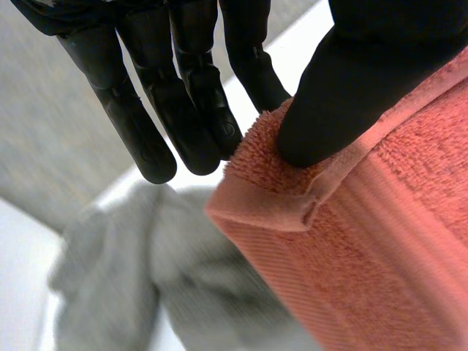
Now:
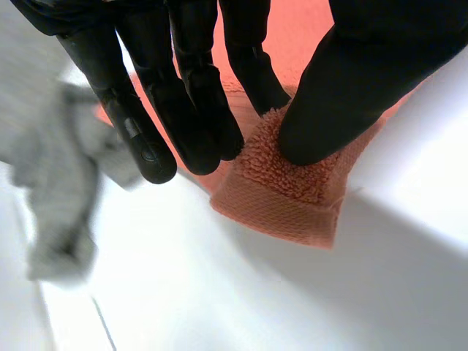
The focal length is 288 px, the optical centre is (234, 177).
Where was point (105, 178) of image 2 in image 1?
[166, 327]
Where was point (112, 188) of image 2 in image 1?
[176, 349]
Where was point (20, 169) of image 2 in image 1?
[63, 268]
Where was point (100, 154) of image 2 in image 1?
[170, 286]
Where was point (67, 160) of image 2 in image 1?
[125, 280]
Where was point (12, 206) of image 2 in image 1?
[42, 296]
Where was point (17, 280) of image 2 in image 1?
out of view
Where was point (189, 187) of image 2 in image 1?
out of view
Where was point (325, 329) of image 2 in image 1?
out of view
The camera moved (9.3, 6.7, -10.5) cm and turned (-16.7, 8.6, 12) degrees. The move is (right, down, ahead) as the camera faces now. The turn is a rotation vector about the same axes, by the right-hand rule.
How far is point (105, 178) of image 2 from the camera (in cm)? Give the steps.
In image 1: (166, 327)
Lens distortion: small
Without the rotation = (166, 327) rotated by (16.7, -8.6, -12) degrees = (151, 250)
Shift in y = 250 − 178 = 72 px
Pixels from centre = 250 − 177 = 73 px
Depth = (focal length × move down − pixels from centre × move ahead) / shift = (288 × 6.7 − 73 × (-10.5)) / 72 = (1929.6 − (-766.5)) / 72 = 2696.1 / 72 = 37.4 cm
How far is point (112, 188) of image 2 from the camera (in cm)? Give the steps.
In image 1: (176, 349)
Lens distortion: small
Without the rotation = (176, 349) rotated by (16.7, -8.6, -12) degrees = (166, 265)
Shift in y = 265 − 188 = 77 px
Pixels from centre = 265 − 177 = 88 px
Depth = (focal length × move down − pixels from centre × move ahead) / shift = (288 × 6.7 − 88 × (-10.5)) / 77 = (1929.6 − (-924)) / 77 = 2853.6 / 77 = 37.1 cm
